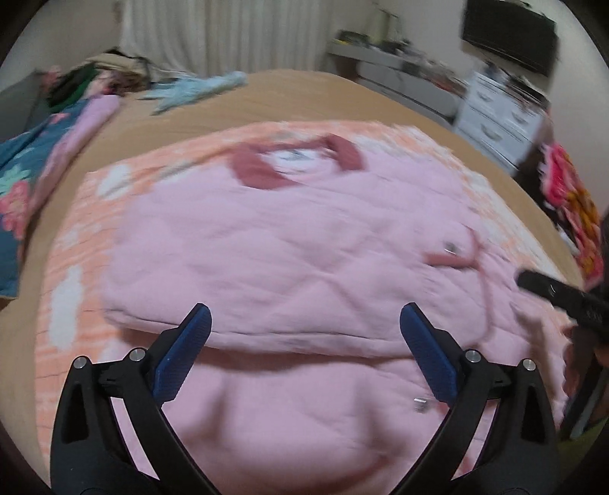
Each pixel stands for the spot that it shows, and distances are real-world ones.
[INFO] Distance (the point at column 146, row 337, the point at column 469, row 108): 72 in
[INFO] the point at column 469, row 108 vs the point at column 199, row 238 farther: The point at column 469, row 108
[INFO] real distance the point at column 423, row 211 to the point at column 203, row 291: 11 in
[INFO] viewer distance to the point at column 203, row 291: 7 in
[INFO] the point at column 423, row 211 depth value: 11 in
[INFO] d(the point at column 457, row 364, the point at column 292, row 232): 7 in
